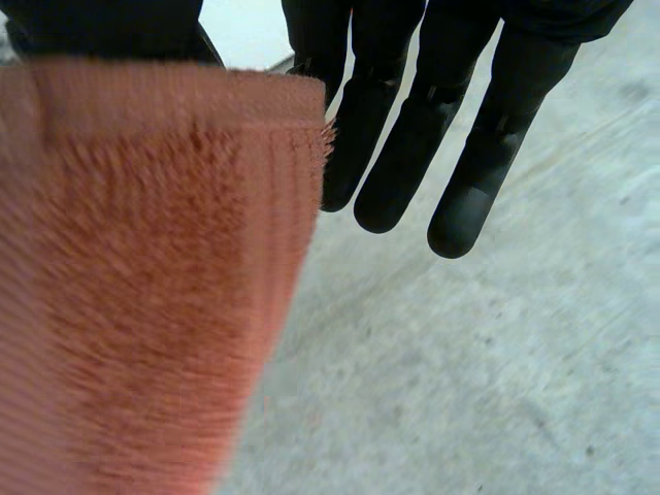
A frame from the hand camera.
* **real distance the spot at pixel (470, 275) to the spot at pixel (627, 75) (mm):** 478
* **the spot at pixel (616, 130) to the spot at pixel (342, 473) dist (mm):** 725
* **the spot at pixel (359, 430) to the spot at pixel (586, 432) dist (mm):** 311
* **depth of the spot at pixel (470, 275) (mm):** 665
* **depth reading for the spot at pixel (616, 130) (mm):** 695
